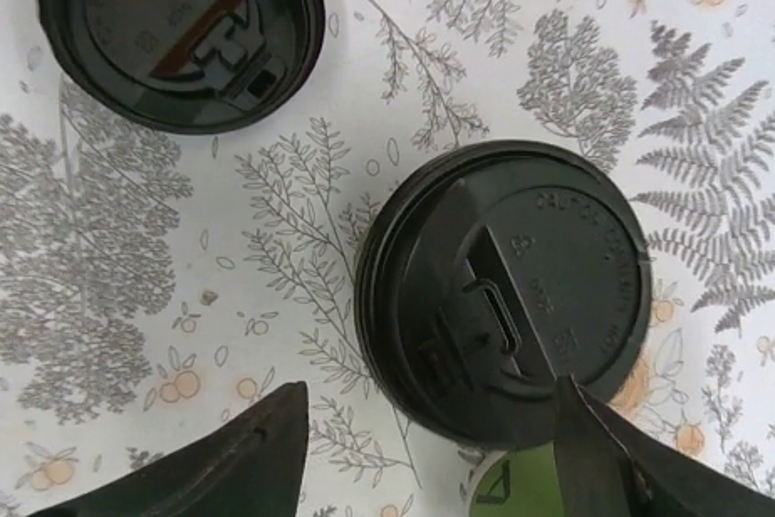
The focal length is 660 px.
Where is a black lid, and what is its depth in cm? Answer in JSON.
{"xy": [185, 10], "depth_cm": 23.4}
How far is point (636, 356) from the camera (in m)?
0.195
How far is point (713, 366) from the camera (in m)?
0.344
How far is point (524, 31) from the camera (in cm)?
29.1
